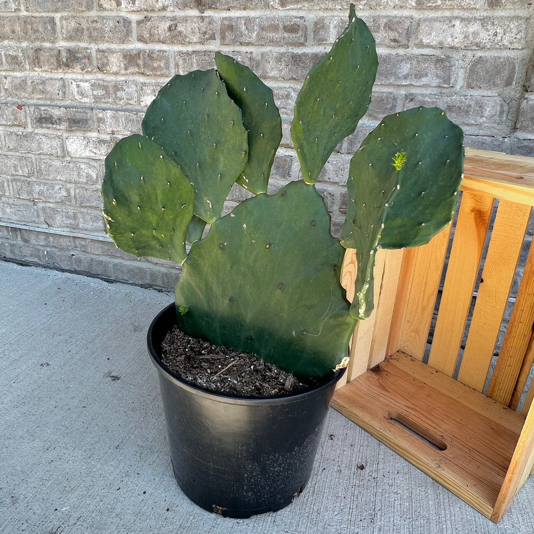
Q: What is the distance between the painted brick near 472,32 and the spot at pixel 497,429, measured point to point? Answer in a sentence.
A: Between the painted brick near 472,32 and the spot at pixel 497,429, the distance is 27.0in.
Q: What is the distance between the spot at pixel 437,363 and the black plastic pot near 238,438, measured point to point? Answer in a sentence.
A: Between the spot at pixel 437,363 and the black plastic pot near 238,438, the distance is 20.4in.
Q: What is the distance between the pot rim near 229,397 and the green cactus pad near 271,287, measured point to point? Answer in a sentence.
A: Between the pot rim near 229,397 and the green cactus pad near 271,287, the distance is 6.9in.
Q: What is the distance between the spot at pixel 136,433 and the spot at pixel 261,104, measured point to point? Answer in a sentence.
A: Between the spot at pixel 136,433 and the spot at pixel 261,104, the distance is 23.4in.
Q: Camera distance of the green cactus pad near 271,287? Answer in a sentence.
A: From where the picture was taken, the green cactus pad near 271,287 is about 43.6in away.
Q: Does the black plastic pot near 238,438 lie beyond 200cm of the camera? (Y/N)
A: N
